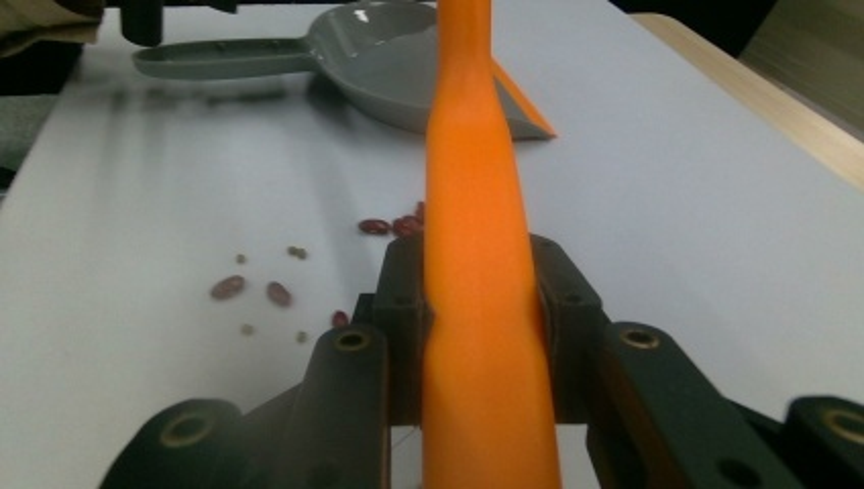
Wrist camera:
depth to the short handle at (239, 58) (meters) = 0.275
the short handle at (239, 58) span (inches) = 4.1
